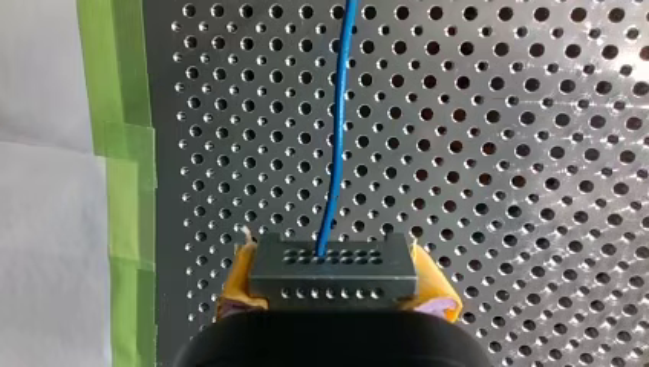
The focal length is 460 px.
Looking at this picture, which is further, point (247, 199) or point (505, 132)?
point (247, 199)

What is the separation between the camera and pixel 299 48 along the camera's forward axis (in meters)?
0.300

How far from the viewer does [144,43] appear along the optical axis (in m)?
0.320

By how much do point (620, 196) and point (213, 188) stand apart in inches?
10.64

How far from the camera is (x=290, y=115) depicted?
1.027ft

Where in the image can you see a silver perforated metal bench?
(538, 115)

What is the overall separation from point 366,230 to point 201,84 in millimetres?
153

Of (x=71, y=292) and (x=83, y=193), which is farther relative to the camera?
(x=71, y=292)

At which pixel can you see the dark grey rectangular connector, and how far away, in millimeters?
[334,265], 114 millimeters

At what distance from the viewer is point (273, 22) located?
0.982 feet

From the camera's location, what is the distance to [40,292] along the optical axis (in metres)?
0.407

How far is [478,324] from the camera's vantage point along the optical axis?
0.326 metres

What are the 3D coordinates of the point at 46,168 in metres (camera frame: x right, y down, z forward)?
(-0.220, -0.022, 0.365)

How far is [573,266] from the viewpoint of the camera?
30.3cm

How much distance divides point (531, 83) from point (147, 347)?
0.355 metres

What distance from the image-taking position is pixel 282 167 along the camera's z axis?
328 millimetres

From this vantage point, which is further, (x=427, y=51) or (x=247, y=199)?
(x=247, y=199)

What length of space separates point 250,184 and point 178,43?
0.107 meters

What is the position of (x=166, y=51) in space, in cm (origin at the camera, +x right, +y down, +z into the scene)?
(-11.0, -10.0, 31.8)
